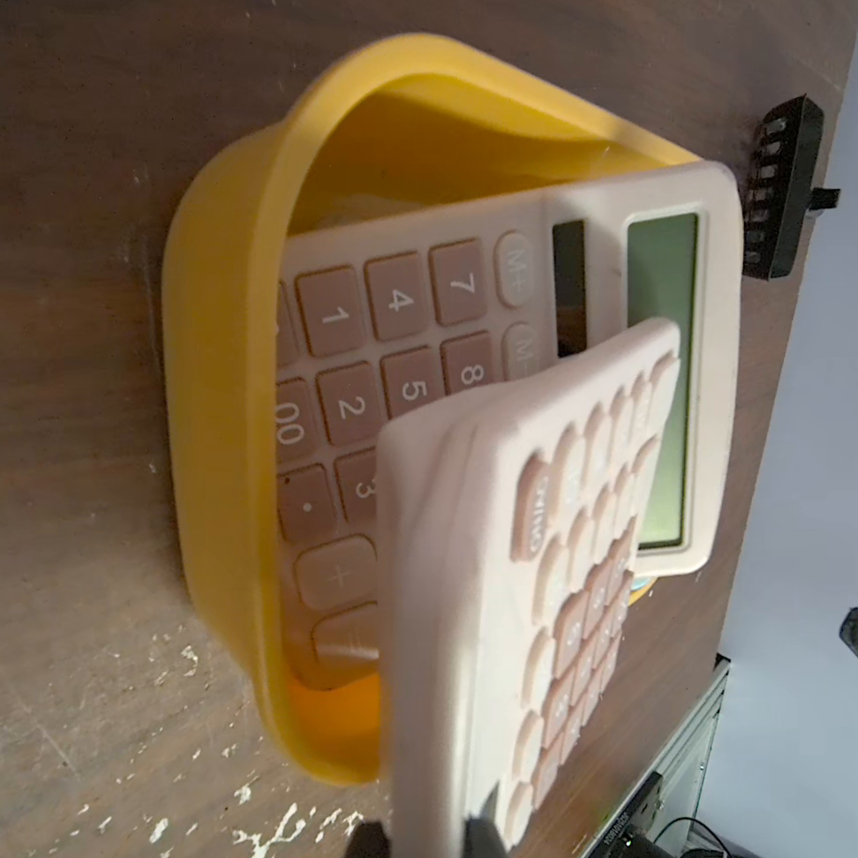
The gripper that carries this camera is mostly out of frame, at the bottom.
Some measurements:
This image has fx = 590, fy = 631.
To get the tool pointing straight at the calculator at [435, 303], which way do I go and by how much? (in millimeters) No need to be exact. Reply in plain English. Answer: 7 millimetres to the right and 66 millimetres up in the tool frame.
How far does the camera sit from the calculator at [435, 303]? (in millimeters) No need to be exact. Tell me briefly. Answer: Somewhere near 143 millimetres.
